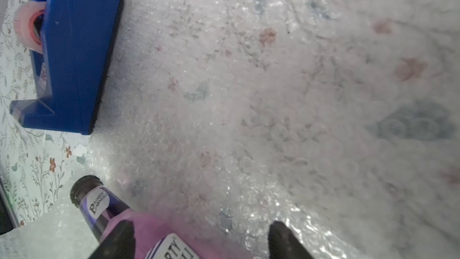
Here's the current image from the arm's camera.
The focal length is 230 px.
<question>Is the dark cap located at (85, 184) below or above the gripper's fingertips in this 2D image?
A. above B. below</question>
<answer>A</answer>
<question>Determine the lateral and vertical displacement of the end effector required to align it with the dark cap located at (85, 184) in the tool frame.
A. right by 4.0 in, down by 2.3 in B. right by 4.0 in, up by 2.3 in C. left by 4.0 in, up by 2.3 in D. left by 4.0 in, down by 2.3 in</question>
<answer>D</answer>
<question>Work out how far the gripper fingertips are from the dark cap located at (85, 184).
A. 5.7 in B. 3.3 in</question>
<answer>A</answer>
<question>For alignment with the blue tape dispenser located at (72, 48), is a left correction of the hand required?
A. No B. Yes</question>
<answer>B</answer>
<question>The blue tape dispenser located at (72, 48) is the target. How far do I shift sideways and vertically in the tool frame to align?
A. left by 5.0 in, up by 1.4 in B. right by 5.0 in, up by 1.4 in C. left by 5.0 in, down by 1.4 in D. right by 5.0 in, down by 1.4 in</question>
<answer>A</answer>
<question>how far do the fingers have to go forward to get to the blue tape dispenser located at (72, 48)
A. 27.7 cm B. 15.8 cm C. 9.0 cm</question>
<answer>B</answer>
